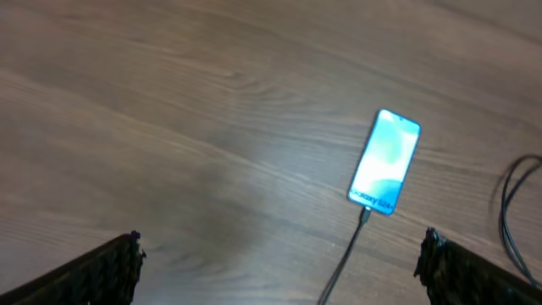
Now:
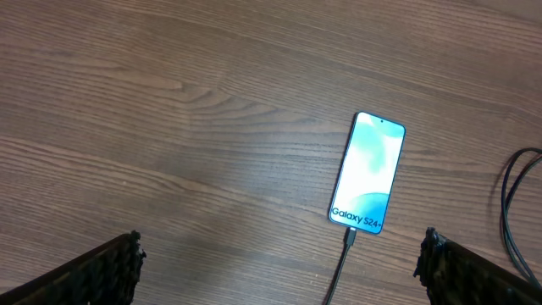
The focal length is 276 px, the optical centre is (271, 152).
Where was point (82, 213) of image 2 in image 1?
[144, 171]
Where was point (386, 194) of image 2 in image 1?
[400, 182]
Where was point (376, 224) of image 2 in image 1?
[388, 206]
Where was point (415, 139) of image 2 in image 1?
[429, 137]
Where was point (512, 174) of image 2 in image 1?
[514, 177]
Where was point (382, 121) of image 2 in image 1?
[401, 119]
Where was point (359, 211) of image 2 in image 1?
[375, 193]
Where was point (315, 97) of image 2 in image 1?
[344, 93]
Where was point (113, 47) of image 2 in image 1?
[180, 38]
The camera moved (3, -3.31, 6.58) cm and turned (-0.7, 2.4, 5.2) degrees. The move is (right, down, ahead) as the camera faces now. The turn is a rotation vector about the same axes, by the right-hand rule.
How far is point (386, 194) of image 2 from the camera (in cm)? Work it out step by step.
Same point in image 1: (400, 182)
Lens distortion: small
Without the rotation = (400, 182) rotated by (0.7, -2.4, -5.2) degrees = (388, 167)
Disparity in y = 167 - 194 = -27 px
Pixels from centre = 167 - 152 = 15 px
Depth = (focal length * move down - pixels from centre * move ahead) / disparity = (276 * (-3.31) - 15 * 6.58) / (-27) = (-913.56 - 98.7) / (-27) = -1012.26 / (-27) = 37.5 cm
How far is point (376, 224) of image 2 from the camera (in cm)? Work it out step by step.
Same point in image 1: (388, 206)
Lens distortion: small
Without the rotation = (388, 206) rotated by (0.7, -2.4, -5.2) degrees = (379, 192)
Disparity in y = 192 - 224 = -32 px
Pixels from centre = 192 - 152 = 40 px
Depth = (focal length * move down - pixels from centre * move ahead) / disparity = (276 * (-3.31) - 40 * 6.58) / (-32) = (-913.56 - 263.2) / (-32) = -1176.76 / (-32) = 36.8 cm
